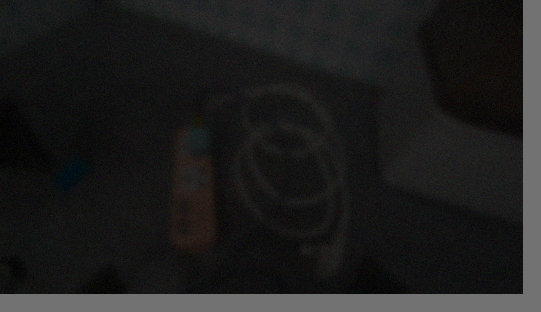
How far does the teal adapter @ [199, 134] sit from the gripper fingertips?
205 millimeters
